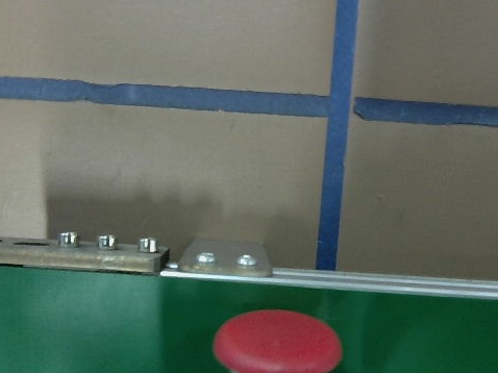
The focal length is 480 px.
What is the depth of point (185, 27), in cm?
22.4
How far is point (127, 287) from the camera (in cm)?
17.0
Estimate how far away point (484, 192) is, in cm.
23.5
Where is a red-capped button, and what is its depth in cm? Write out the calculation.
Position in the image: (277, 348)
Endpoints: (214, 347), (341, 347)
Size in pixels = 341 − 214 = 127 px
True size ≈ 4.1 cm
Depth = focal length × true size ÷ size in pixels = 480 × 4.1 ÷ 127 = 15.5 cm
